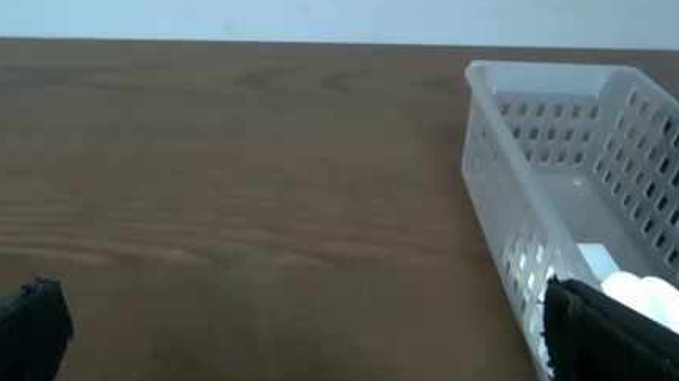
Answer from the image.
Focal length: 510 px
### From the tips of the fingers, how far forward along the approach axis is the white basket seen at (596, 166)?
27.3 centimeters.

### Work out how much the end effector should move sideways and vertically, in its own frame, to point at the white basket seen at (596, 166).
23.2 centimeters right; 13.1 centimeters down.

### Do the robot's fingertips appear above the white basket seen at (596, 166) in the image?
No.

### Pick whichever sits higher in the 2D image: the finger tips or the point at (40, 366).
The finger tips.

